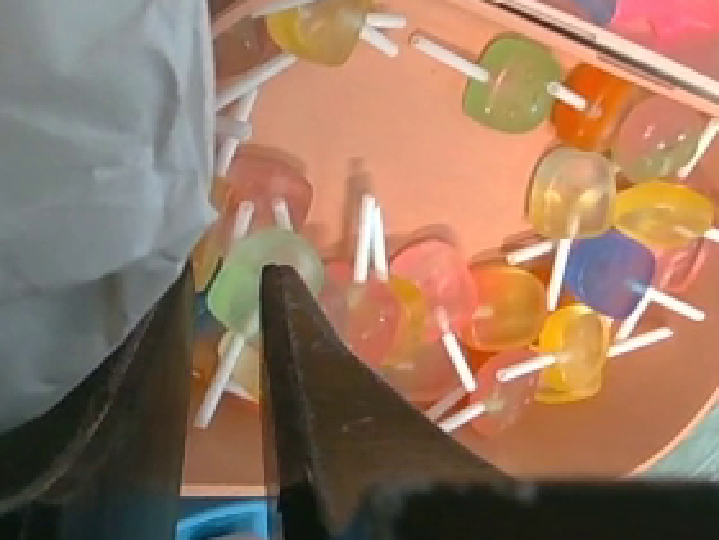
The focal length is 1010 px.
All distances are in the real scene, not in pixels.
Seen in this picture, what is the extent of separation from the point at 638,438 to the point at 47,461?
224 millimetres

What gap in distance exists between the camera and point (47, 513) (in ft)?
0.193

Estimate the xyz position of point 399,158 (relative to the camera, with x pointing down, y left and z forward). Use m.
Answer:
(-0.025, -0.008, 0.221)

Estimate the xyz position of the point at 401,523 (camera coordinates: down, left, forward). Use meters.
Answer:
(0.008, -0.001, 0.035)

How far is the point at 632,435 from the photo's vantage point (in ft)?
0.908

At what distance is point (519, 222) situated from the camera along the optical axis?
253mm

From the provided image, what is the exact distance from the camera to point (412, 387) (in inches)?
9.42

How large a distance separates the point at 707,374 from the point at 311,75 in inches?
5.61

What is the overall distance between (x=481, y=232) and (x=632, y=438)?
2.86 inches

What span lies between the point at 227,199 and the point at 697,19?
0.122 m

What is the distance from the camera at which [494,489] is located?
3.5 cm

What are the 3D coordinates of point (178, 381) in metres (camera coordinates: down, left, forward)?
(0.015, 0.024, 0.133)

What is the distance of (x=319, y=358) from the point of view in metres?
0.104

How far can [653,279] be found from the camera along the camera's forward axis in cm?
26.8

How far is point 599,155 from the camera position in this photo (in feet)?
0.808

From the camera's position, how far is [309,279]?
203 mm

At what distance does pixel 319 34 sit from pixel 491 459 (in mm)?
123

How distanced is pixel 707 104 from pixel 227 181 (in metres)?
0.099
